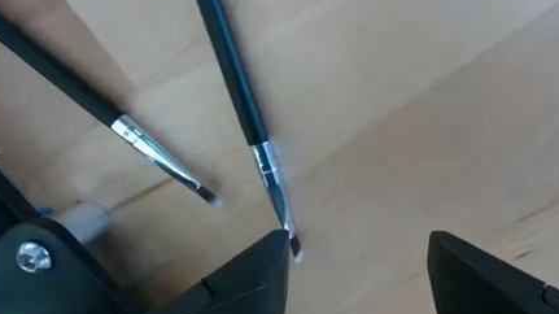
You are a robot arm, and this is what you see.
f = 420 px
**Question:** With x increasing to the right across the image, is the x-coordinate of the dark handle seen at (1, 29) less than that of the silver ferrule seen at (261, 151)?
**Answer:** yes

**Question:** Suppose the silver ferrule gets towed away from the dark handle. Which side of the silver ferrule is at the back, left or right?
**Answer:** left

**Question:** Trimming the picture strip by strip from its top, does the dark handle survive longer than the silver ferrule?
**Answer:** no

